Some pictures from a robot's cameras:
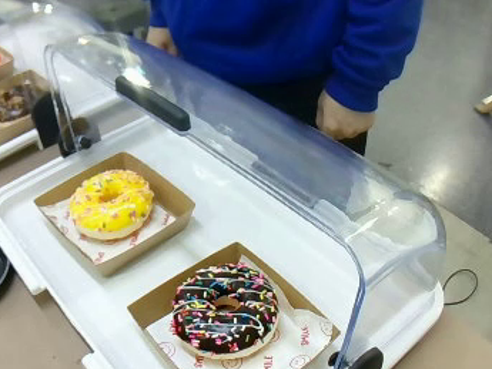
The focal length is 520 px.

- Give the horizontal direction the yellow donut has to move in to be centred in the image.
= right
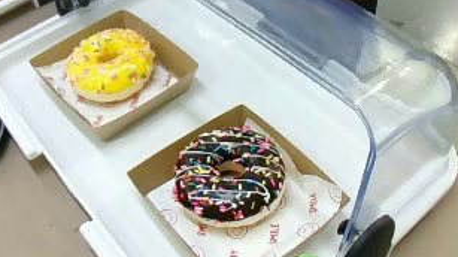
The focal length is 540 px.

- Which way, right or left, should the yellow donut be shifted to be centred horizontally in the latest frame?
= right
